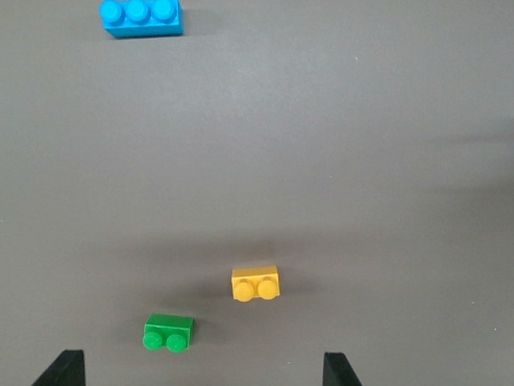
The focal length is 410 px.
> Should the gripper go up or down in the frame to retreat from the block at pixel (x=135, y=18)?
down
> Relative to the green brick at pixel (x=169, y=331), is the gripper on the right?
yes
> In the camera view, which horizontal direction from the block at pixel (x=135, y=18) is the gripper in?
right
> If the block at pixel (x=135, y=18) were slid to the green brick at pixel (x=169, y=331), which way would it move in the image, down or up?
down
